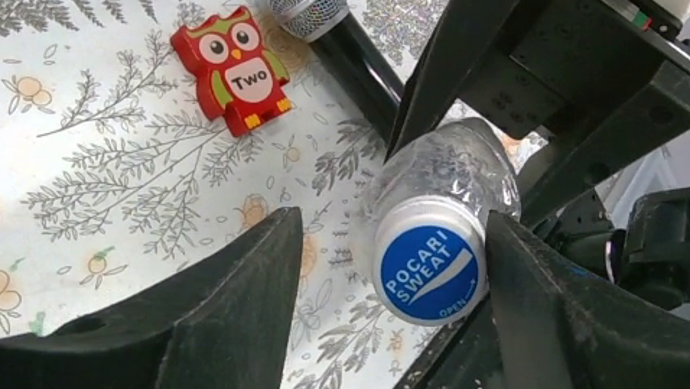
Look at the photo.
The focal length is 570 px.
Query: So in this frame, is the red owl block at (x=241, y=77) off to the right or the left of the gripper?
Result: left
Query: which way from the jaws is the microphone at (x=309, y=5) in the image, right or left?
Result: left
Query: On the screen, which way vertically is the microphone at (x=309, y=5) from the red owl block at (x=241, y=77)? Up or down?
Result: up
